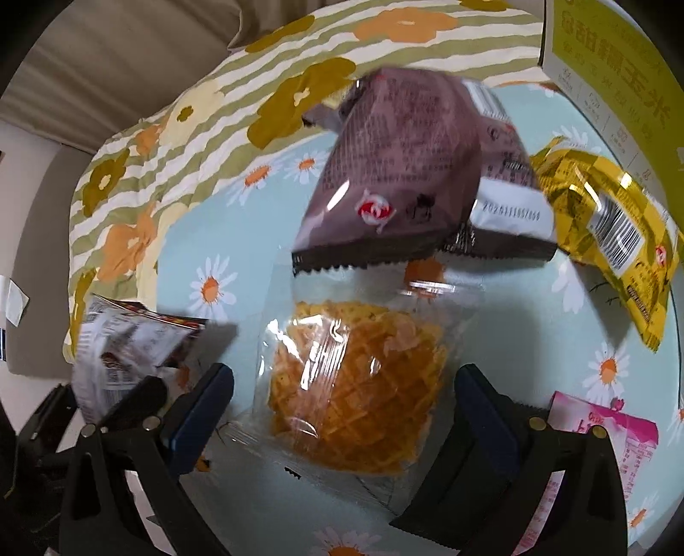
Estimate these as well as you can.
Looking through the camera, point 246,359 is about 15.7 cm away.
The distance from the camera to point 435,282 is 12.9 cm.
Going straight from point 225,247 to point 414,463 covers 18.9 cm.
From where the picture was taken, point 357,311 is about 12.2 cm away.
